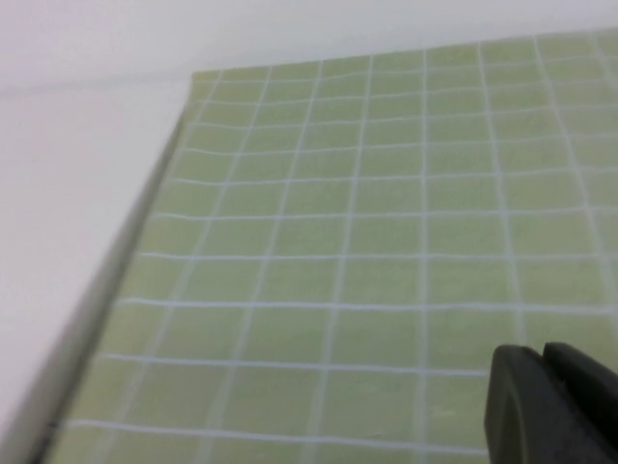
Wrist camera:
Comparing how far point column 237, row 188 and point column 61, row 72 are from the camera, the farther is point column 61, row 72.
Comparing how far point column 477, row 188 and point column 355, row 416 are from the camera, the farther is point column 477, row 188.
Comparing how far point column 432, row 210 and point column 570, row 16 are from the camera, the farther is point column 570, row 16.
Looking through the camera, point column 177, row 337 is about 30.4 centimetres away.
